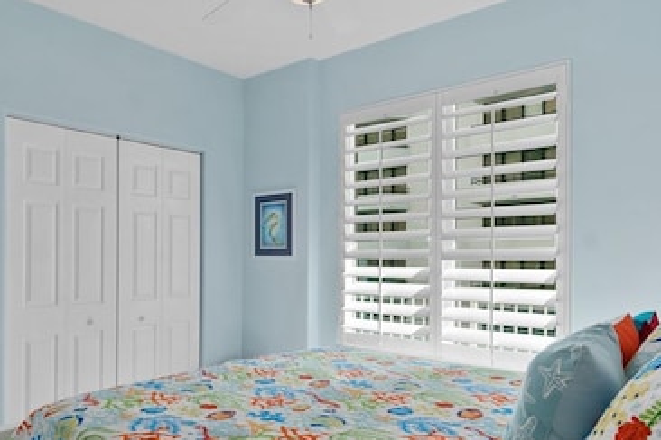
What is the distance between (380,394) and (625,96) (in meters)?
2.06

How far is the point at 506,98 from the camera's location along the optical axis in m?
3.45

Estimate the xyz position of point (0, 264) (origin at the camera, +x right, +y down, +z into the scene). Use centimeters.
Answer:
(-183, 24, 277)

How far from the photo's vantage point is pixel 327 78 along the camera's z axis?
13.5 feet

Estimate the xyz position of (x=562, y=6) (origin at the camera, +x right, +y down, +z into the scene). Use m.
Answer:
(1.20, -1.12, 3.25)

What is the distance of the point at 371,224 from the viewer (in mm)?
3817

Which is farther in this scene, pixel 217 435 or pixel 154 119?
pixel 154 119

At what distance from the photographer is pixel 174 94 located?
3.87 meters

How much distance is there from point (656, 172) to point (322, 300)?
6.82 ft

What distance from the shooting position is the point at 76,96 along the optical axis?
324 centimetres

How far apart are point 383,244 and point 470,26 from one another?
1.40m

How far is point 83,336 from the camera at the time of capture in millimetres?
3178

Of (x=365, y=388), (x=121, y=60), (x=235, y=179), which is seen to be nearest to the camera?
(x=365, y=388)

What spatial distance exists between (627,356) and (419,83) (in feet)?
8.34

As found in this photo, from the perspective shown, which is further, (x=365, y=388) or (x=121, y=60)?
(x=121, y=60)

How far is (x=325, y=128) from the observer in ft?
13.4

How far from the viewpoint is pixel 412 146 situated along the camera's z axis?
3725mm

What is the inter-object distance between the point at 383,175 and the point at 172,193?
148 centimetres

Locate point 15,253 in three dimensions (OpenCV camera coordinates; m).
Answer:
(-1.79, 0.18, 2.85)

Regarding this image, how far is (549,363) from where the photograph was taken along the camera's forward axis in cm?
118

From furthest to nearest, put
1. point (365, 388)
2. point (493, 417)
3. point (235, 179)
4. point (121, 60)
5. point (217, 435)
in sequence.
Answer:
point (235, 179) → point (121, 60) → point (365, 388) → point (493, 417) → point (217, 435)

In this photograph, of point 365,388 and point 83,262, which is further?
point 83,262

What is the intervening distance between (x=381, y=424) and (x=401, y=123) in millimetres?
2408
